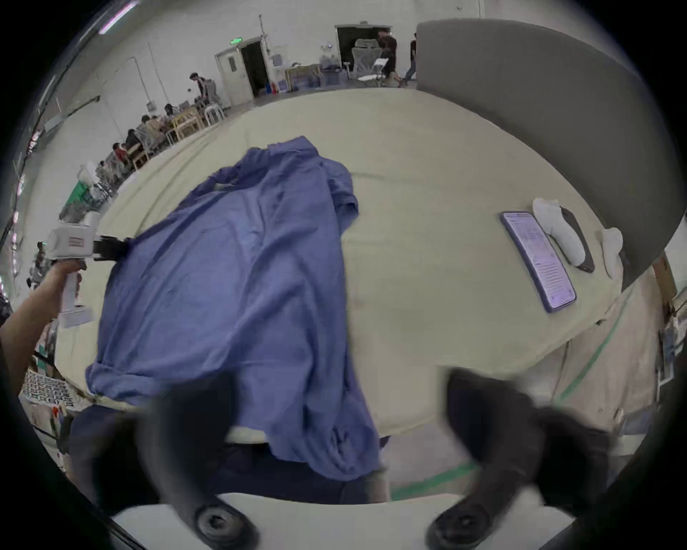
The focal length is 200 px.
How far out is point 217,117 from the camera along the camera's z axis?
3.026 m

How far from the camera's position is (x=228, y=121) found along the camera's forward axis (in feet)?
2.308

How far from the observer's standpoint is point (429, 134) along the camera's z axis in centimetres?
40.2
